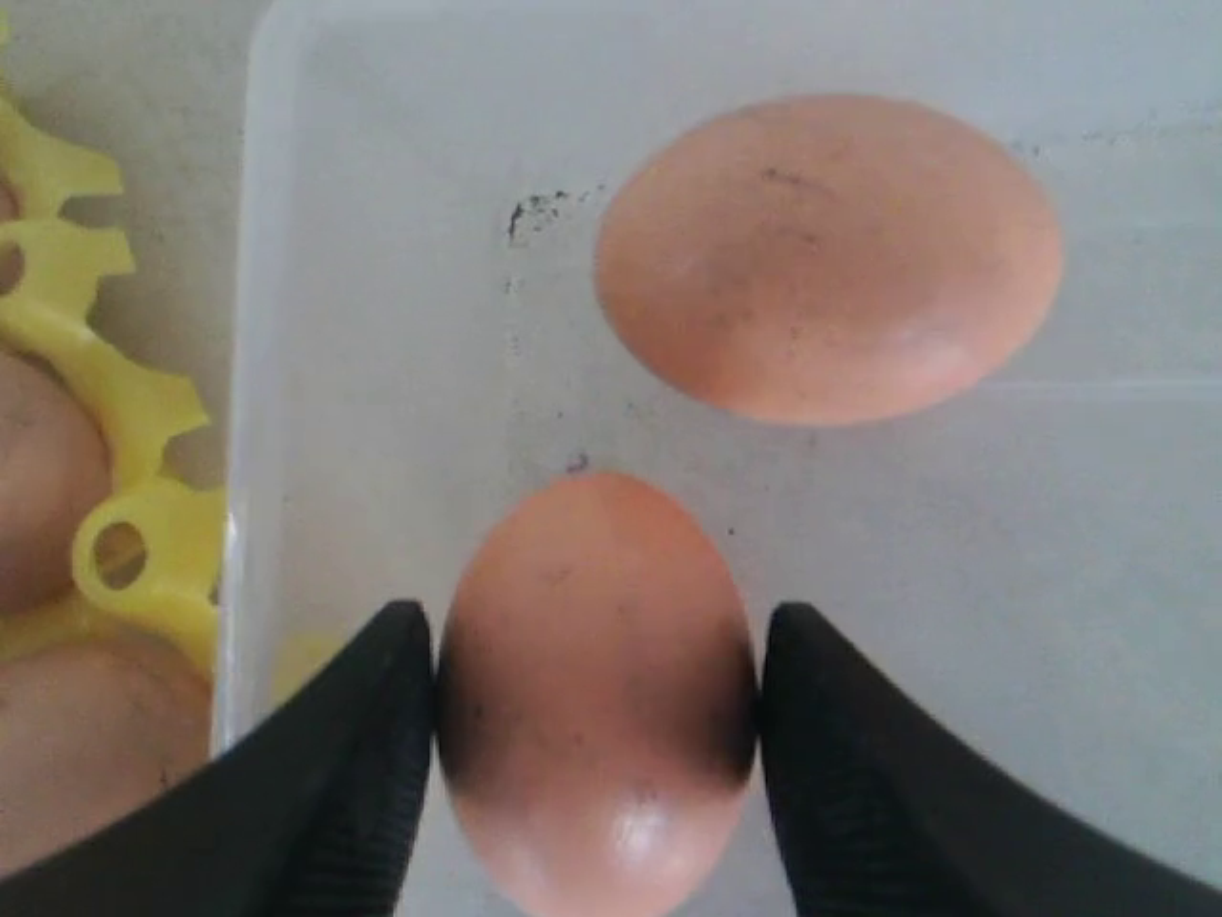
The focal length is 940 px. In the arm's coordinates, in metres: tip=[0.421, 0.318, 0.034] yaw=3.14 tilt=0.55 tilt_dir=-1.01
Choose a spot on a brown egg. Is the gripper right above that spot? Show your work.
Brown egg: at (598, 688)
Spot straight below the gripper: (604, 668)
Offset right in the picture ≈ 0.005 m
Offset up in the picture ≈ 0.000 m
Picture right, in the arm's axes = (cos(yaw), sin(yaw)) = (cos(3.14), sin(3.14)) = (-1.000, 0.002)
Picture up, in the arm's axes = (-sin(yaw), cos(yaw)) = (-0.002, -1.000)
Move = offset right × picture right + offset up × picture up = 0.005 × (-1.000, 0.002) + 0.000 × (-0.002, -1.000) = (-0.005, 0.000) m
Target = tip + move = (0.421, 0.318) + (-0.005, 0.000) = (0.416, 0.318) m
Length of the move = √((-0.005)² + 0.000²) = 0.005 m
Lined up (within 0.02 m)? 0.005 < 0.02, so yes
